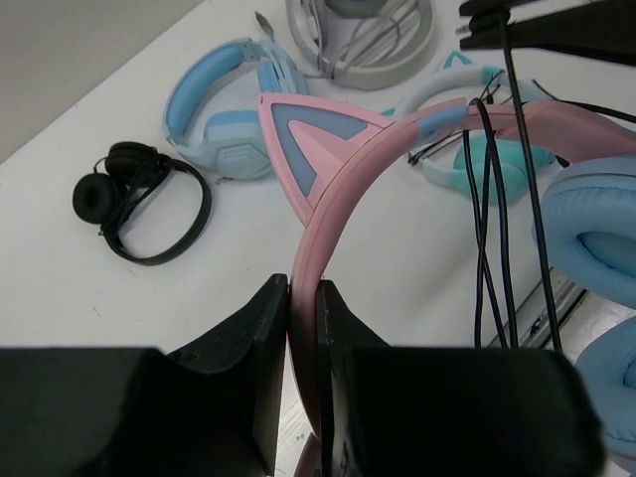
With the point at x=448, y=309 set to zero depth, the point at x=180, y=190 sits at 10.3 centimetres.
Of the point at x=324, y=124 and the point at x=531, y=250, the shallower in depth is the point at x=324, y=124.
The point at x=582, y=164 lies at roughly 16.8 centimetres from the camera.
Between the point at x=296, y=288 and the point at x=556, y=107, the one closer to the camera is the point at x=296, y=288.
